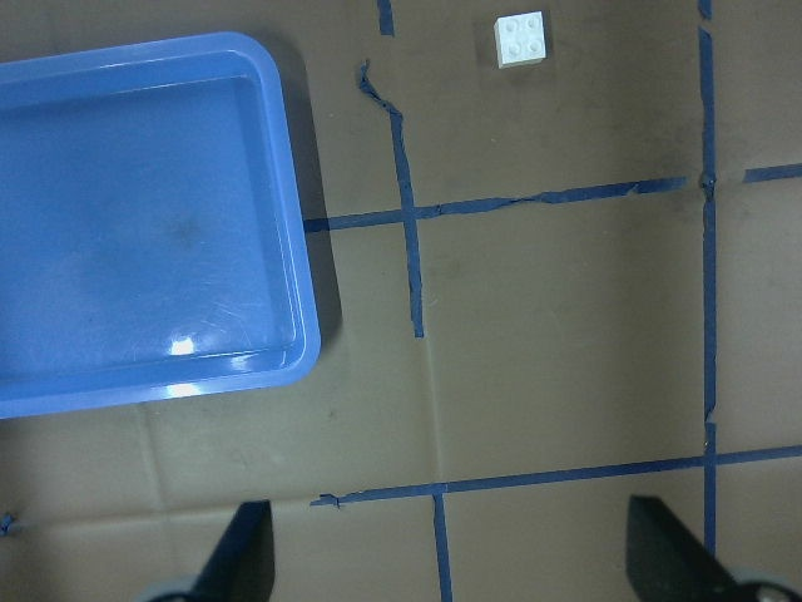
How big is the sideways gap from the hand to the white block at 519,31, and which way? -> right by 7.0 centimetres
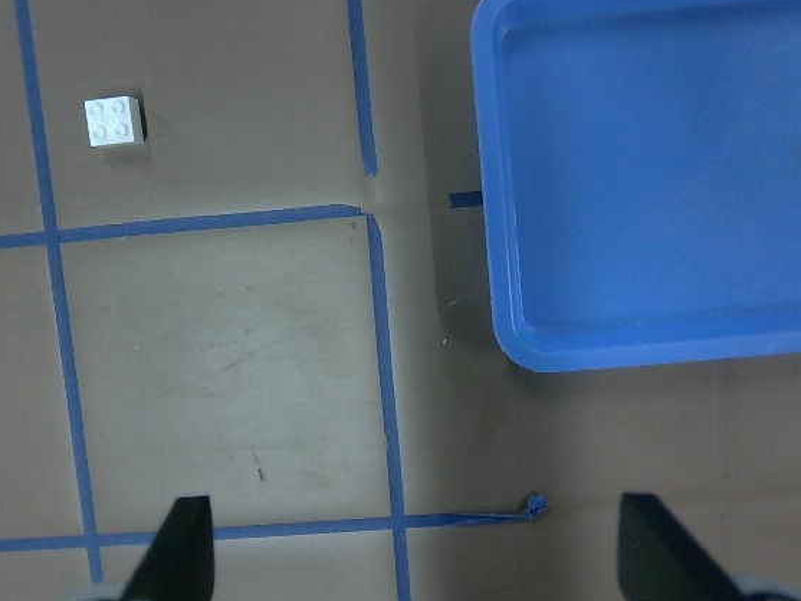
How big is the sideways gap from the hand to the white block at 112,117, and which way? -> left by 19.4 centimetres
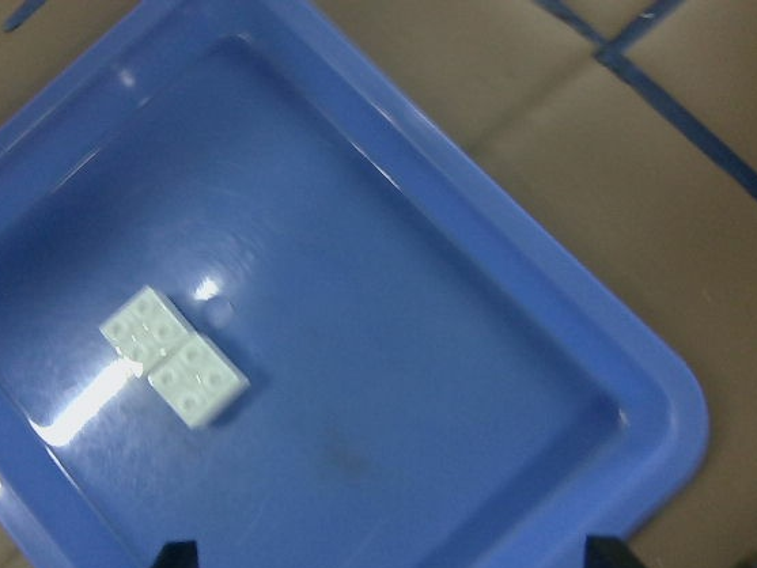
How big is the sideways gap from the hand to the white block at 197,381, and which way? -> left by 7.8 centimetres
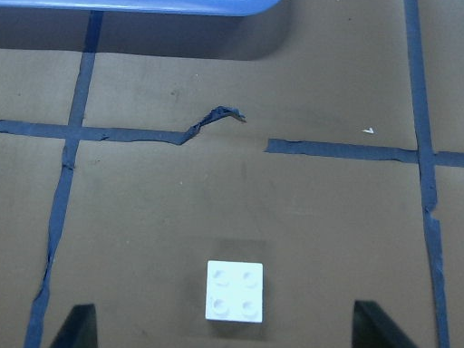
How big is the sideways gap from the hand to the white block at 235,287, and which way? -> right by 1.3 centimetres
